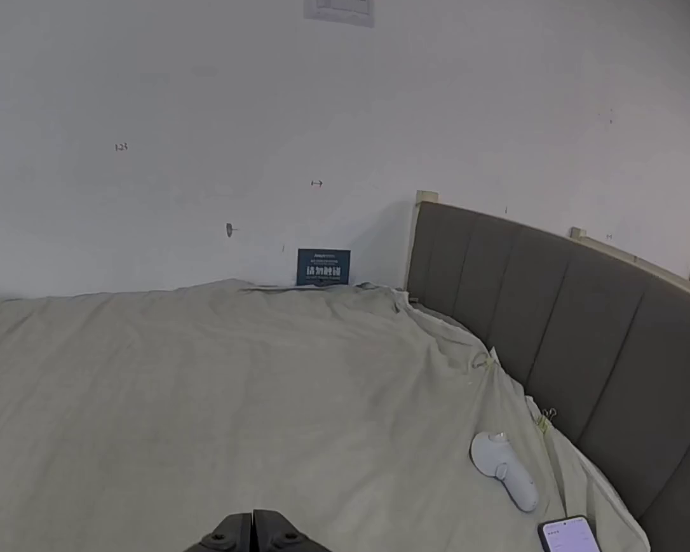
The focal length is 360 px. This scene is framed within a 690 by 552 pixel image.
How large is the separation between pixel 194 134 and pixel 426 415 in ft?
3.23

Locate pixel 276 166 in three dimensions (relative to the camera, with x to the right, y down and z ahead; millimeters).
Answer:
(-199, -347, 1093)

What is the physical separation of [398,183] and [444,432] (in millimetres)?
891

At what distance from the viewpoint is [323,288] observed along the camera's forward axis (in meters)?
1.12

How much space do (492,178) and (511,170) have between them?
0.330 ft

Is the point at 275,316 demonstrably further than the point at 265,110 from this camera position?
No

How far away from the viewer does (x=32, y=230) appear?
2.942ft

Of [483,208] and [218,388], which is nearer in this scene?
[218,388]

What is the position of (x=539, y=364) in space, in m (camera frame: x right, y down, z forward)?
(0.350, 0.135, 0.580)

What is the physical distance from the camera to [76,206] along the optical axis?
934 millimetres

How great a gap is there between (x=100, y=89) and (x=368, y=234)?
98.9cm

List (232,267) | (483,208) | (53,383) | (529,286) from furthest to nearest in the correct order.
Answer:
(483,208) > (232,267) > (529,286) > (53,383)

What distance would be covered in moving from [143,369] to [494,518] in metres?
0.60

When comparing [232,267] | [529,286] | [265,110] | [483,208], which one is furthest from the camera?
[483,208]

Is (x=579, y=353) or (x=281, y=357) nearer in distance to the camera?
(x=579, y=353)

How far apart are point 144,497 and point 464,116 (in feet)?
4.54

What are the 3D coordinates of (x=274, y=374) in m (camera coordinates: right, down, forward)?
(-0.120, 0.168, 0.592)

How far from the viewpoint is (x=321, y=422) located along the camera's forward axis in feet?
1.59

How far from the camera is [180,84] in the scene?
3.106 feet

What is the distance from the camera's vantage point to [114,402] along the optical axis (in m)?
0.45

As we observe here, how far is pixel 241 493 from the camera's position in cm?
34.4

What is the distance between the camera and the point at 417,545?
0.31 metres

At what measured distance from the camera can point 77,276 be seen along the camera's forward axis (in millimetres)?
980
